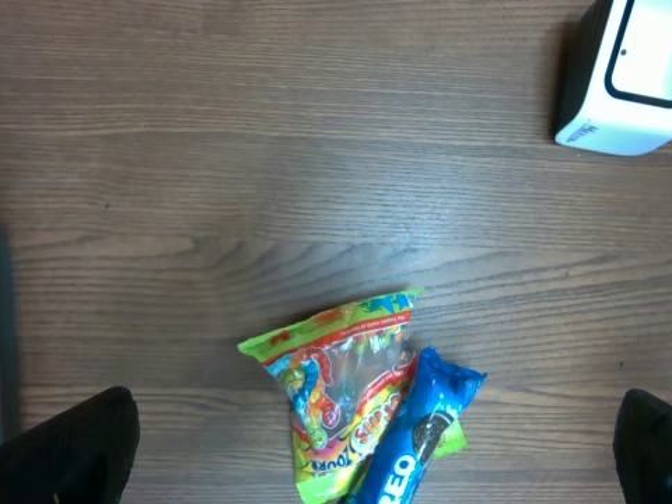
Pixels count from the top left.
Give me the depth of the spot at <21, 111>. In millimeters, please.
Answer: 385 millimeters
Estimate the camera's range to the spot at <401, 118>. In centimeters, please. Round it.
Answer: 39 centimeters
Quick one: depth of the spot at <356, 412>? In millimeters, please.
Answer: 338 millimeters
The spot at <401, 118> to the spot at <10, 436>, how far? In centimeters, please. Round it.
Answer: 41 centimeters
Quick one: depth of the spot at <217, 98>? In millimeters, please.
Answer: 390 millimeters
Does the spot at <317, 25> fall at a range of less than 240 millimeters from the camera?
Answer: no
